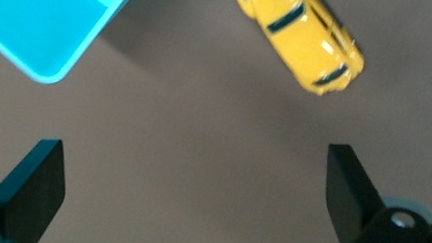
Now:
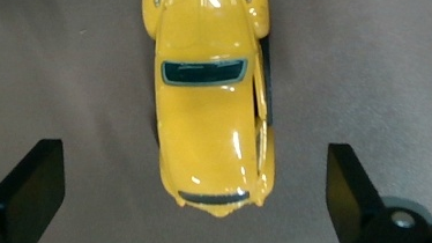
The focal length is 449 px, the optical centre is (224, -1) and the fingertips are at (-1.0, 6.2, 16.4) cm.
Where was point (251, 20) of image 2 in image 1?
out of view
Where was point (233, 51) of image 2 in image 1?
[295, 1]
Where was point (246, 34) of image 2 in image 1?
out of view
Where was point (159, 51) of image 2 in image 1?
[261, 22]
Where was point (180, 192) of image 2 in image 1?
[314, 83]
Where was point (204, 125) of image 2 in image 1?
[302, 44]
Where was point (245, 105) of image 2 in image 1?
[316, 23]
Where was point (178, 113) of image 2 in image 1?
[287, 45]
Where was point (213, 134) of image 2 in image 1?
[310, 46]
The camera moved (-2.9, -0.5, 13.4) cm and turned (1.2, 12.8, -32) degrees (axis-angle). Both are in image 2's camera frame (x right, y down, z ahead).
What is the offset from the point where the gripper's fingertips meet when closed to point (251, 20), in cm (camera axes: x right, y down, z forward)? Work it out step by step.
Same point in image 1: out of view, so can't triangulate
Depth ≈ 16.3 cm
Right of the camera = (x - centre x) × depth / focal length = (251 - 224) × 16.3 / 449 = 1.0 cm
Down from the camera = (y - centre y) × depth / focal length = (20 - (-1)) × 16.3 / 449 = 0.8 cm
From the fingertips = (right, down, depth) - fingertips = (1.0, 0.8, 16.3) - (-1.0, 6.2, 16.4) = (2.0, -5.4, -0.1) cm
Would the fingertips close on that exact spot? no
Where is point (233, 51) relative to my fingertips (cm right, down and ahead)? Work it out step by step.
Same point in image 1: (295, 1)
Lens distortion: small
Corrected for the turn = (295, 1) rotated by (-1.2, -12.8, 32) degrees = (185, 20)
Shift in x = 185 - 233 = -48 px
Pixels from centre = 185 - 224 = -39 px
Depth = (focal length × move right - pixels from centre × move ahead) / shift = (449 × (-2.9) - (-39) × 13.4) / (-48) = (-1302.1 - (-522.6)) / (-48) = -779.5 / (-48) = 16.2 cm
Right of the camera = (x - centre x) × depth / focal length = (233 - 224) × 16.2 / 449 = 0.3 cm
Down from the camera = (y - centre y) × depth / focal length = (51 - (-1)) × 16.2 / 449 = 1.9 cm
From the fingertips = (right, down, depth) - fingertips = (0.3, 1.9, 16.2) - (-1.0, 6.2, 16.4) = (1.3, -4.3, -0.2) cm
Would the fingertips close on that exact spot? no
